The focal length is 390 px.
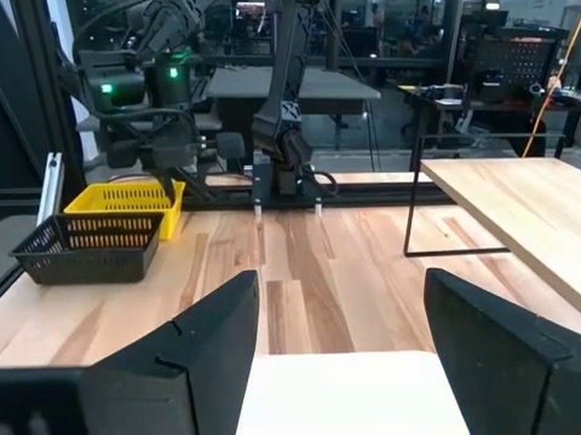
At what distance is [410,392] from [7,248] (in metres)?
0.615

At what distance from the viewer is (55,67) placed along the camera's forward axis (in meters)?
0.614

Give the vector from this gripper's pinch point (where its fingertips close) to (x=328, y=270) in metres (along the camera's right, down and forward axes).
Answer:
(0.038, 0.054, 0.439)

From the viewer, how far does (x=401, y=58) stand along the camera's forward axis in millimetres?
3453

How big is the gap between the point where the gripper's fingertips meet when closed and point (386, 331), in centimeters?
35.6

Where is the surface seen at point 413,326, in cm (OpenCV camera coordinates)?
(14.1, 12.5, 44.1)

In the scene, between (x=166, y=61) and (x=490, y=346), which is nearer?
(x=490, y=346)

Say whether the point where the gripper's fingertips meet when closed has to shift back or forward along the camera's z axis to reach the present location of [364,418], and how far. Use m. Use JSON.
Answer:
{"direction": "forward", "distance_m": 0.118}

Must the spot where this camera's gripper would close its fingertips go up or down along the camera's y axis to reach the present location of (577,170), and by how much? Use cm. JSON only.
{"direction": "up", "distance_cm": 7.9}

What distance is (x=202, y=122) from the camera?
3.629 feet

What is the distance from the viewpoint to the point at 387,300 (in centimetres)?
48.7

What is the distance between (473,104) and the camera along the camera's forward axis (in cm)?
239.9

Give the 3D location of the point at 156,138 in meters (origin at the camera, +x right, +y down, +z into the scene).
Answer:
(-0.172, -0.103, 0.520)

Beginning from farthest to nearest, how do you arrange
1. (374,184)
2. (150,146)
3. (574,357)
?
(374,184), (150,146), (574,357)

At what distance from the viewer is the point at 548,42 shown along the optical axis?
2.237m

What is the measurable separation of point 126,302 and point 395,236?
16.01 inches

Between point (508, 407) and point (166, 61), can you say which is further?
point (166, 61)

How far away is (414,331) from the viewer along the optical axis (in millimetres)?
435

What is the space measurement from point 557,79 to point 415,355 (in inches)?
109.52

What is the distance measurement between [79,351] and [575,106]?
3.242 metres

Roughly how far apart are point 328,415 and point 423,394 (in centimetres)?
6.0

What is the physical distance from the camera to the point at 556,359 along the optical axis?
5.8 centimetres

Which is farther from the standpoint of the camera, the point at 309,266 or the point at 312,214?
the point at 312,214

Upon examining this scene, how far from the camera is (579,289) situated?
256 mm

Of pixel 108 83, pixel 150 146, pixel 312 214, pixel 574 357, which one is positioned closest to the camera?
pixel 574 357

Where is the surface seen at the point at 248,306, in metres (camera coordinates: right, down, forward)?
(-0.009, 0.020, 0.090)

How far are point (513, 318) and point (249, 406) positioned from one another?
18.2cm
